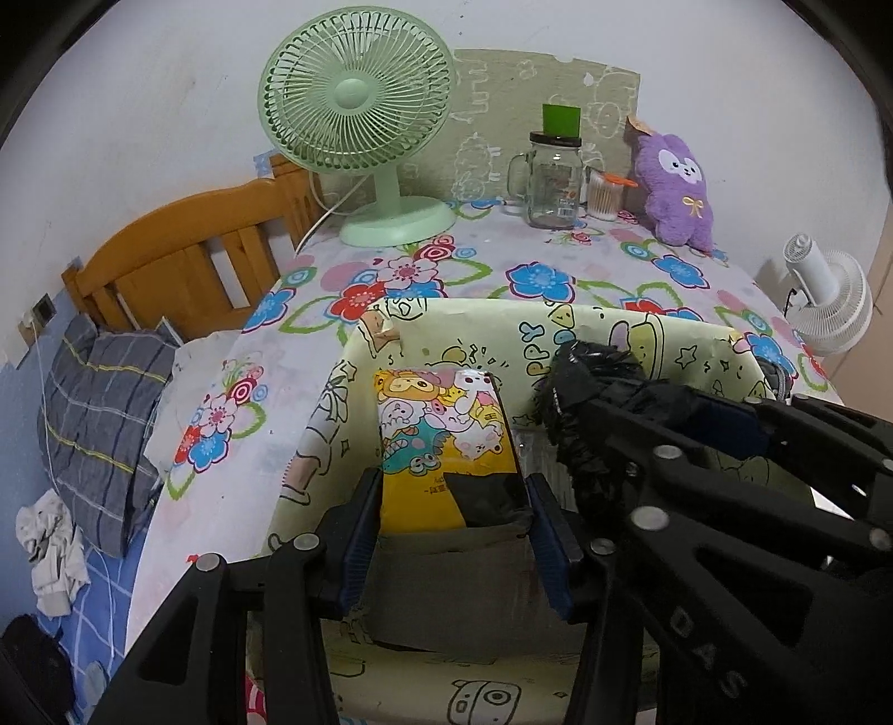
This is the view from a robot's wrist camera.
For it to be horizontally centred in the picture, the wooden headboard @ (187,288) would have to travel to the right.
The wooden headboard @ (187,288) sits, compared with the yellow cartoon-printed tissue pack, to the left in the photo.
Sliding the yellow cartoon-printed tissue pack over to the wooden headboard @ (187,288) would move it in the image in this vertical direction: up.
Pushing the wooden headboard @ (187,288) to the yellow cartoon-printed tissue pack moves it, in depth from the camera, closer
